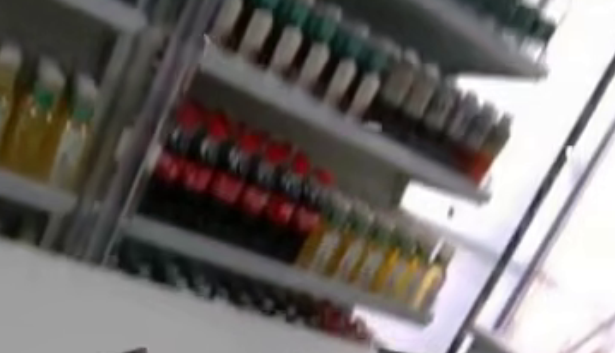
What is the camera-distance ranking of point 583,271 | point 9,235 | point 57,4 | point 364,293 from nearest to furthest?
point 9,235 → point 57,4 → point 364,293 → point 583,271

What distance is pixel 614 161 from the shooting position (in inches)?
106.04

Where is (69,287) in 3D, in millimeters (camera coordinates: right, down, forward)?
(-231, 107, 519)

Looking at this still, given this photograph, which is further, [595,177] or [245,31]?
[595,177]

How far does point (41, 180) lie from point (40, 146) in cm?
6.3

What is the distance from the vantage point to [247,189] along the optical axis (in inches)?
47.13

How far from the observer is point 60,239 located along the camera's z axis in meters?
1.05

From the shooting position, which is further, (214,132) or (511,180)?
(511,180)

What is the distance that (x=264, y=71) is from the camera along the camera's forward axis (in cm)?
118.5

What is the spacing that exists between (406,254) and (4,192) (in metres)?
0.94

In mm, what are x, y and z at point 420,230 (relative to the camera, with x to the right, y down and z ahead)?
(293, 145, 1539)

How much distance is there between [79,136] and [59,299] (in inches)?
22.65

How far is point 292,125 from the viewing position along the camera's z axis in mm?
1582

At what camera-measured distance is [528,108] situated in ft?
7.59

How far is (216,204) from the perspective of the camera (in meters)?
1.17

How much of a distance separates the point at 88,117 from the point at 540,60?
45.30 inches

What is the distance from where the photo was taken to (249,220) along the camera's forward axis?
121.6 centimetres

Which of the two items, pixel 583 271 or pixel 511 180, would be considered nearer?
pixel 511 180

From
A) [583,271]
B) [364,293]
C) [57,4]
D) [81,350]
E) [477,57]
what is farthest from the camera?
[583,271]

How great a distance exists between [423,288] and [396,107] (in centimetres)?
48.2

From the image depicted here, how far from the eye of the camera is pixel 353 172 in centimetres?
174.6

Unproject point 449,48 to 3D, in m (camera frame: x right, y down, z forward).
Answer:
(0.370, -0.335, 1.597)

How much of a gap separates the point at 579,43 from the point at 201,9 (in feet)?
6.10
